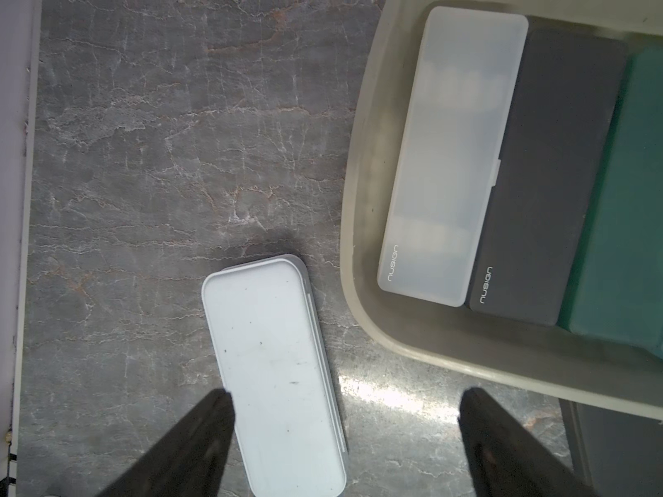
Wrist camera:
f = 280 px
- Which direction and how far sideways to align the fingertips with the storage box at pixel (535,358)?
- To line the gripper up with the storage box at pixel (535,358), it needs to move 14.0 centimetres right.
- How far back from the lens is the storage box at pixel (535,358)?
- The camera sees the storage box at pixel (535,358) at a depth of 20.1 centimetres.
